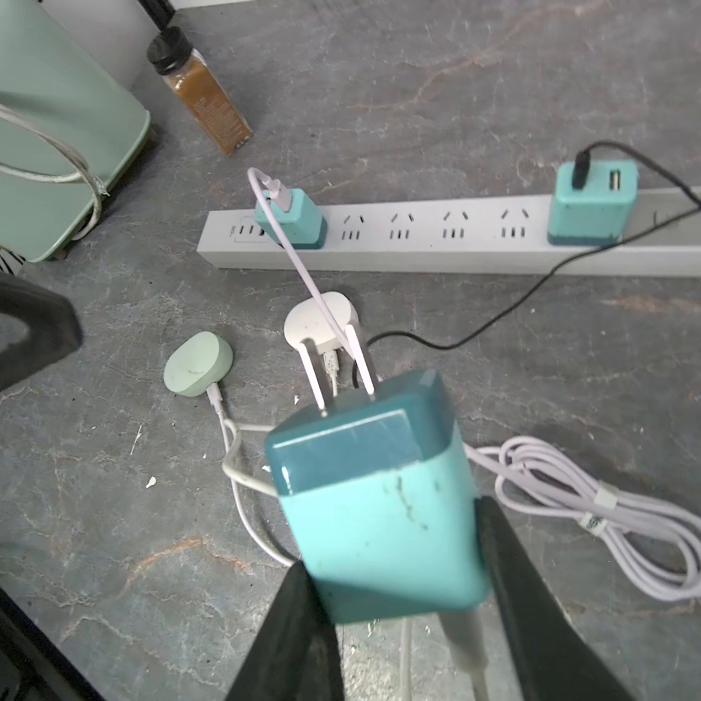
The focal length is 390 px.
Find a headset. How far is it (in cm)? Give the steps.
Position in the image: (198, 364)
Edges: (168, 389), (226, 342)
Size in the image = √((226 - 168)² + (389 - 342)²) = 75 px
True size ≈ 6.2 cm
Distance = focal length · true size / size in the image = 390 · 6.2 / 75 = 32.2 cm
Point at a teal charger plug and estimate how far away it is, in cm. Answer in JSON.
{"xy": [373, 479], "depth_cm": 8.3}
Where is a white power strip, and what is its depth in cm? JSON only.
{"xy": [435, 249], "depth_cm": 30.6}
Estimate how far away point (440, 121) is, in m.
0.404
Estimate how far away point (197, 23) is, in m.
0.601
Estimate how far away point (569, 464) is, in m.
0.240
